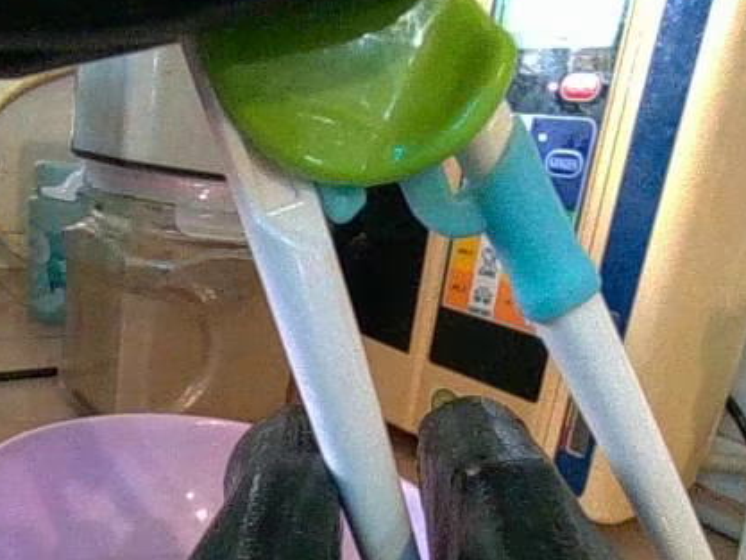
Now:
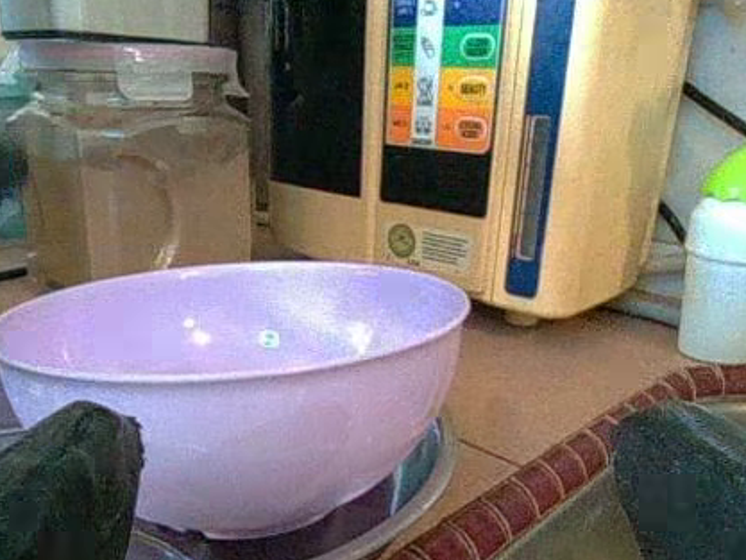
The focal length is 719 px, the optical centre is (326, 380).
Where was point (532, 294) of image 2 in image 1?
[578, 492]
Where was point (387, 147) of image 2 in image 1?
[442, 309]
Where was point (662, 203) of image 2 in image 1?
[731, 399]
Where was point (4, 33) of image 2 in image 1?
[75, 150]
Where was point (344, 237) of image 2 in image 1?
[387, 389]
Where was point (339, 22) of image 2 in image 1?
hidden
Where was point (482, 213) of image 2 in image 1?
[533, 397]
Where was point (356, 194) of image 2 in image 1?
[404, 348]
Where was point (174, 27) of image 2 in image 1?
hidden
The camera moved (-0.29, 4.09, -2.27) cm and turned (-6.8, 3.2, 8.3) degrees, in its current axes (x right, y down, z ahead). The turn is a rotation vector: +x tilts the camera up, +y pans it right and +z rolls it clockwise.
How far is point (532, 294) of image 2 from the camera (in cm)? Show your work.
Match in image 1: (578, 492)
Lens distortion: small
With the camera's turn undone = (578, 492) rotated by (6.8, -3.2, -8.3) degrees = (539, 371)
Shift in y = 371 - 294 = 77 px
Pixels from centre = 371 - 380 = -9 px
Depth = (focal length * move down - pixels from centre * move ahead) / shift = (719 * 4.09 - (-9) * (-2.27)) / 77 = (2940.71 - 20.43) / 77 = 2920.28 / 77 = 37.9 cm
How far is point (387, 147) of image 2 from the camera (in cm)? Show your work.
Match in image 1: (442, 309)
Lens distortion: small
With the camera's turn undone = (442, 309) rotated by (6.8, -3.2, -8.3) degrees = (385, 209)
Shift in y = 209 - 147 = 62 px
Pixels from centre = 209 - 380 = -171 px
Depth = (focal length * move down - pixels from centre * move ahead) / shift = (719 * 4.09 - (-171) * (-2.27)) / 62 = (2940.71 - 388.17) / 62 = 2552.54 / 62 = 41.2 cm
